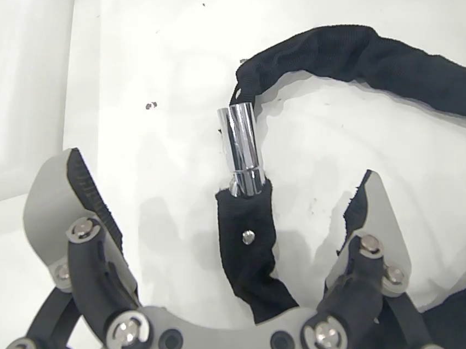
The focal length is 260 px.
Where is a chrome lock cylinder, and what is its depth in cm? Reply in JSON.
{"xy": [244, 149], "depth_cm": 13.3}
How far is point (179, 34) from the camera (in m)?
0.219
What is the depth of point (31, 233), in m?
0.082
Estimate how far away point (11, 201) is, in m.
0.193
